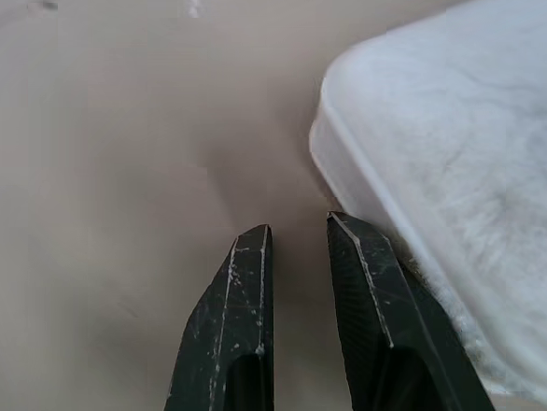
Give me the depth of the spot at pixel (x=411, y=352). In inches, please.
roughly 2.2 inches

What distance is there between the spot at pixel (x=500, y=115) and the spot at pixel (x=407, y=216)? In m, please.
roughly 0.038 meters

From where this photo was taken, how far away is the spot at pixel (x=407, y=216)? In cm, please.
roughly 7.5 centimeters

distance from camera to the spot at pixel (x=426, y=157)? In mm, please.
roughly 81 millimeters

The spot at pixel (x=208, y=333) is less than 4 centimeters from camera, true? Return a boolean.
false

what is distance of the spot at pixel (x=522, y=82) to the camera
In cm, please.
roughly 9.4 centimeters

